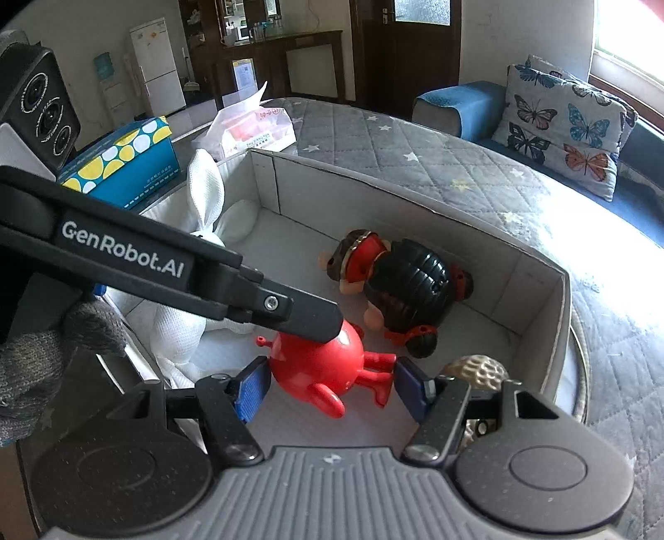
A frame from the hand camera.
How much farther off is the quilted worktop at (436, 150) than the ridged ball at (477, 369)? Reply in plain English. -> Roughly 24.8 cm.
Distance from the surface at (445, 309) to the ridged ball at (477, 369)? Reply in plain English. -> They're about 4.8 cm apart.
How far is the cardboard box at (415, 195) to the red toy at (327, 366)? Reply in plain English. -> The distance is about 13.2 cm.
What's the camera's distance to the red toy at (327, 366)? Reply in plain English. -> Its depth is about 12.3 cm.
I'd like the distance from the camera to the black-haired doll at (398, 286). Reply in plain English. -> Close to 17.3 cm.
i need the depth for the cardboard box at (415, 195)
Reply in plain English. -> Depth: 19.6 cm.
